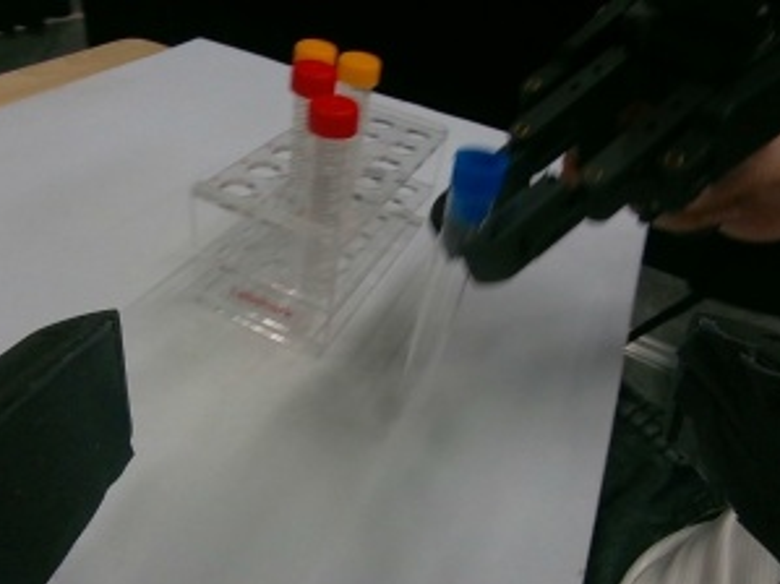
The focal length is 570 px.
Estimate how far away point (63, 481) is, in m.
0.072
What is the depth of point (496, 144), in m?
0.516
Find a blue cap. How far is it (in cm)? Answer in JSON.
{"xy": [481, 162], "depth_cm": 17.2}
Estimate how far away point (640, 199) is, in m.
0.177
